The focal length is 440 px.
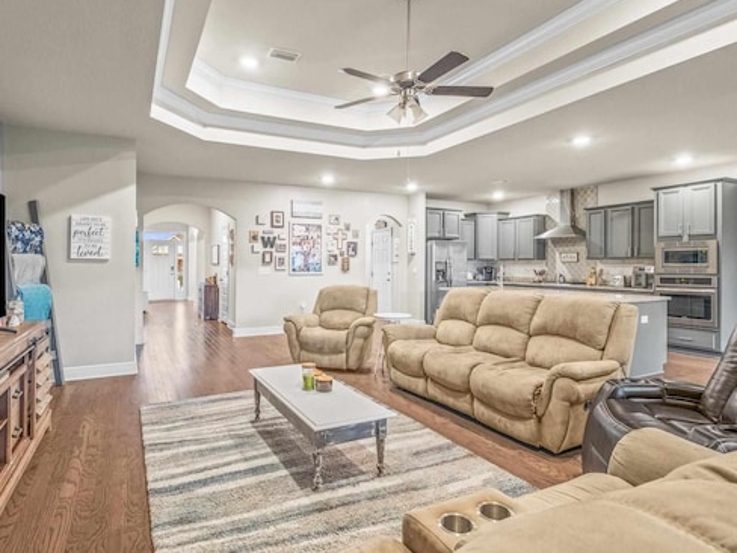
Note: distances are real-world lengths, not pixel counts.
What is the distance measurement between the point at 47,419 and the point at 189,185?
472 cm

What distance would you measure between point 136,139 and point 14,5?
248cm

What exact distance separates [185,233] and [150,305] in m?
2.49

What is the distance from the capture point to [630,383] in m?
2.67

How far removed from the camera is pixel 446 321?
441cm

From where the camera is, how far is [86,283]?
451cm

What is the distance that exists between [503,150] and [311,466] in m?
4.49

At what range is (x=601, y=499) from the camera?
53cm

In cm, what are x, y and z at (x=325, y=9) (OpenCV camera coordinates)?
(-34, -205, 342)

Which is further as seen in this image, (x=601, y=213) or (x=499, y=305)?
(x=601, y=213)

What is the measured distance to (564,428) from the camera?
9.36ft

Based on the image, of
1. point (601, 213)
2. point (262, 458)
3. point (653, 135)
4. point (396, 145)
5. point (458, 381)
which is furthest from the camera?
point (601, 213)

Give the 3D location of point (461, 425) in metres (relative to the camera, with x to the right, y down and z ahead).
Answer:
(0.69, 1.13, 3.42)

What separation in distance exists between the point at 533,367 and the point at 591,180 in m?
5.51

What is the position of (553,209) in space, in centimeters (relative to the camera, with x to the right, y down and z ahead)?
(361, -132, 904)

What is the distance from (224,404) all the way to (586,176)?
653 cm

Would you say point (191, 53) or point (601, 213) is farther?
point (601, 213)

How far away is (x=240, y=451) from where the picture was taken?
2.83 metres

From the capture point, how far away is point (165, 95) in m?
4.17

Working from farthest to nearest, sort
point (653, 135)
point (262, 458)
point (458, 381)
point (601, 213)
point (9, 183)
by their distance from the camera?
point (601, 213) > point (653, 135) > point (9, 183) > point (458, 381) > point (262, 458)

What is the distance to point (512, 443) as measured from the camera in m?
3.12

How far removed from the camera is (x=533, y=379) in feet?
9.89

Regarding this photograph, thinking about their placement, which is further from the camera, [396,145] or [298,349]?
[396,145]
